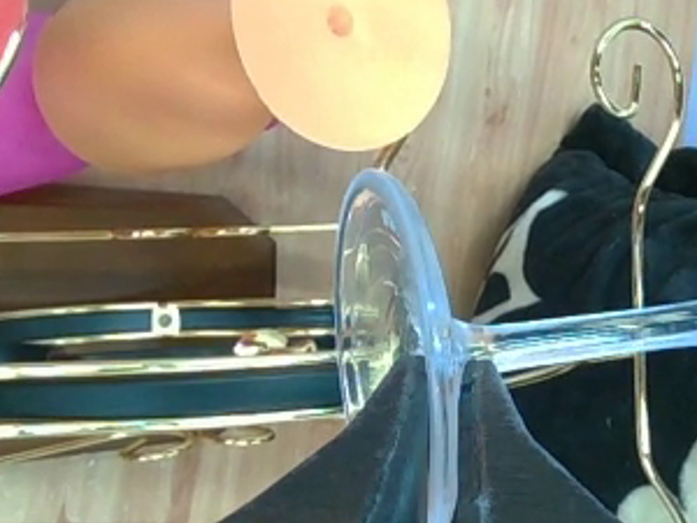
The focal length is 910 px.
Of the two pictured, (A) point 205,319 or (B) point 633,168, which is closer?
(A) point 205,319

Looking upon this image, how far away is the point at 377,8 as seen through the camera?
274mm

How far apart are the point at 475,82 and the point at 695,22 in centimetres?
30.1

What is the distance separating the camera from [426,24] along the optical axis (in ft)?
0.926

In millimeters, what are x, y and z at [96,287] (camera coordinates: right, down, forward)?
(-127, 13, 488)

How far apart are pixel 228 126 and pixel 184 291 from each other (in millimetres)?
188

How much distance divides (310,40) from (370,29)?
0.072 ft

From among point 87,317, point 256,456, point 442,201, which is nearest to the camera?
point 87,317

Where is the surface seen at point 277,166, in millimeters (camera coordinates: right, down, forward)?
(-42, -59, 569)

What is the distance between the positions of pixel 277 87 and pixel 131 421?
0.318 feet

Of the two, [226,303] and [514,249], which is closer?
[226,303]

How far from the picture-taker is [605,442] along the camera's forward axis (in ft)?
1.554

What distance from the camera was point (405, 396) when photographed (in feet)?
0.409

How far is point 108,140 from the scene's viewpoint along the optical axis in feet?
1.172

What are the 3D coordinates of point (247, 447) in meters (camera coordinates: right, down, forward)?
(-0.059, 0.113, 0.562)

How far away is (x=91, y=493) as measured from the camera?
1.668 ft

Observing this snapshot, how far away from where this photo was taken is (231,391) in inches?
9.47

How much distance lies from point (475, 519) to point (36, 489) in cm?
45.3

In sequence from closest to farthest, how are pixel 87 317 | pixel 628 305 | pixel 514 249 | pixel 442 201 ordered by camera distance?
pixel 87 317 < pixel 628 305 < pixel 514 249 < pixel 442 201

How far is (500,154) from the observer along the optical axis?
0.678m

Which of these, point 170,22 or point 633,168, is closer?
point 170,22

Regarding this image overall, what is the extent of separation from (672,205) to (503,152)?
0.496 ft

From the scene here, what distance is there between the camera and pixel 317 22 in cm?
26.3
